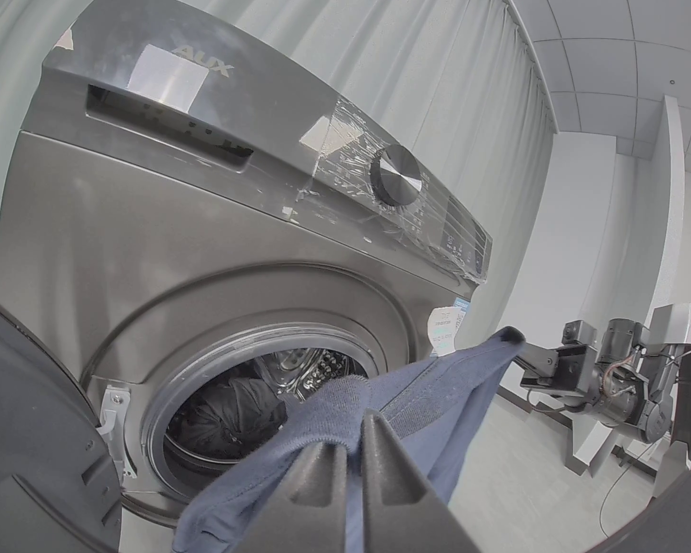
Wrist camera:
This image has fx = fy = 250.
### Please tell me the depth of the point at (509, 419) as seen from the camera. (Unit: m)
1.574 m

### Please tell me the depth of the point at (172, 341) as seen from the camera. (Unit: m)
0.175 m

### Please tell me the depth of the point at (354, 355) as seen from the camera. (Unit: m)
0.288 m

### Please tell me the depth of the point at (440, 342) as seen from the camera. (Unit: m)
0.402 m

